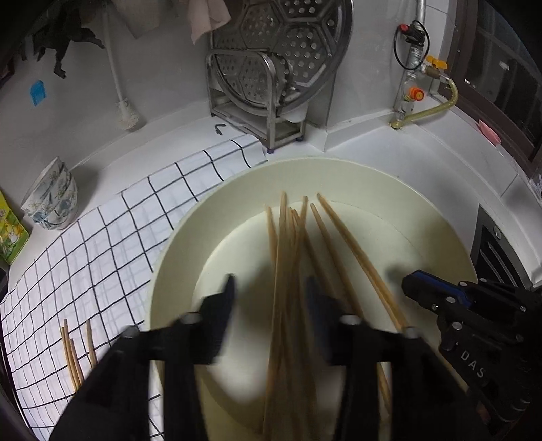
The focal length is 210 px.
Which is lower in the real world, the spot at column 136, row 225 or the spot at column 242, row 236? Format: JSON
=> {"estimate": "spot at column 136, row 225"}
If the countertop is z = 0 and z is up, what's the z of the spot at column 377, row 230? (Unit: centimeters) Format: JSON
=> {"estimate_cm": 2.4}
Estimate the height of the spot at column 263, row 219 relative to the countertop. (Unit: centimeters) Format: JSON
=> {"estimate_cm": 2.6}
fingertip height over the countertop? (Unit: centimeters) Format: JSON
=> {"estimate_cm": 7.9}
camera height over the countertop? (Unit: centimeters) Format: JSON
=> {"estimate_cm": 20.6}
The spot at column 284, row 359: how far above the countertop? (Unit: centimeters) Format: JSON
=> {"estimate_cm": 2.6}
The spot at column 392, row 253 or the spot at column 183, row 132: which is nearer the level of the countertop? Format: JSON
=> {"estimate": "spot at column 183, row 132"}
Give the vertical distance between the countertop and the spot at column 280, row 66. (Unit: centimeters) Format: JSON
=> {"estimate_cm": 14.7}
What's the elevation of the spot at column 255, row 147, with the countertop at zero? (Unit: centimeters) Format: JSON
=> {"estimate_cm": 2.5}
